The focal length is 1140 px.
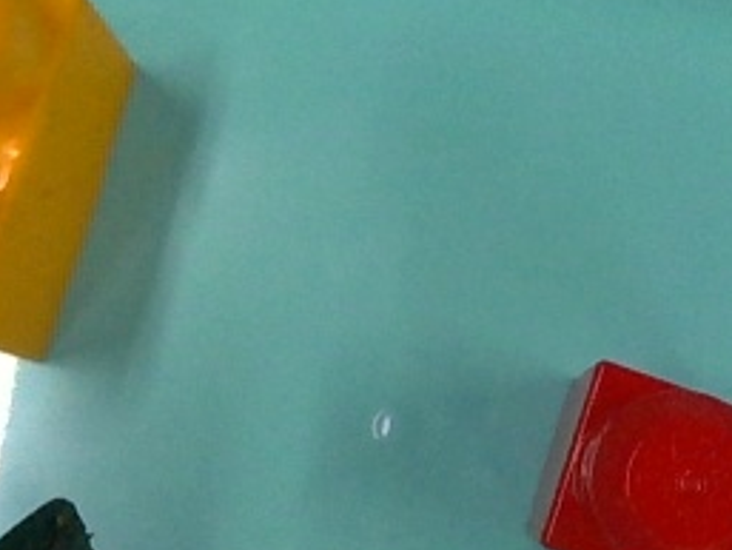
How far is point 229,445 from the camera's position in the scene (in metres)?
0.222

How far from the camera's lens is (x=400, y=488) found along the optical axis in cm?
21.8

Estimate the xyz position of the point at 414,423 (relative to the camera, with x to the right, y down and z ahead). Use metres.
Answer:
(0.009, 0.028, 0.220)

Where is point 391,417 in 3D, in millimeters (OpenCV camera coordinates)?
(5, 27, 221)

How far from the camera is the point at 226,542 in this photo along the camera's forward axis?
0.720 feet

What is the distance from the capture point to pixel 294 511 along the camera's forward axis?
21.9cm

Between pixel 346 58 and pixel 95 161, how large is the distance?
5.3 centimetres

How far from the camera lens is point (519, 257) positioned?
224 mm

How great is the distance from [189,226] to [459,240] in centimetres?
5.3

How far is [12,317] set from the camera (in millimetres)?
207

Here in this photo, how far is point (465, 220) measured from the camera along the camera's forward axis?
0.226 metres

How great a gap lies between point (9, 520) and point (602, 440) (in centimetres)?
11.8

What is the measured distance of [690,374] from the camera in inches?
8.58

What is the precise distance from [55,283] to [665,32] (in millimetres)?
130

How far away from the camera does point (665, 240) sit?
0.223 meters

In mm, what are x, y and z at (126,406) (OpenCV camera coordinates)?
(-45, 25, 225)

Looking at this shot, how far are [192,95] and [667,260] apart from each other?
101mm

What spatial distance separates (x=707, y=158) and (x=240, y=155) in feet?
0.307
